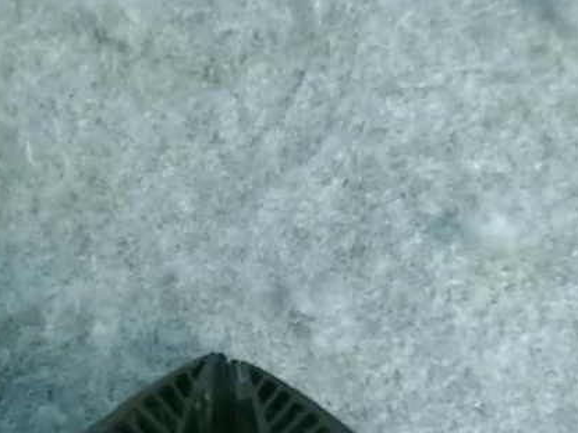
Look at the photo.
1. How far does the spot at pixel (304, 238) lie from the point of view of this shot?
141mm
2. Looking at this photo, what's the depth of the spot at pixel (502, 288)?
138mm
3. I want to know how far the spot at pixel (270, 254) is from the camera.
140mm
